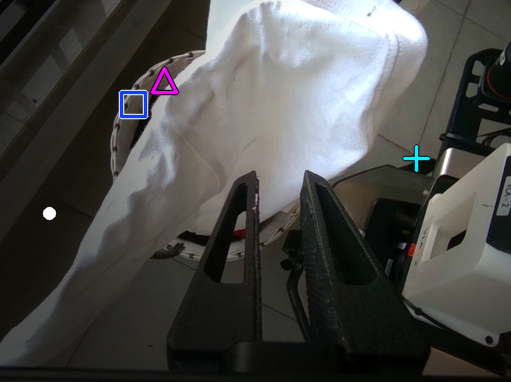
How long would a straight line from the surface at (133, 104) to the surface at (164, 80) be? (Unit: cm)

8.1

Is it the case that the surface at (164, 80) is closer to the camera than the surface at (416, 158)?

Yes

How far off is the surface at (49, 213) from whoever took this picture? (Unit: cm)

84.2

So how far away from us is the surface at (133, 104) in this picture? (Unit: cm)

61.1

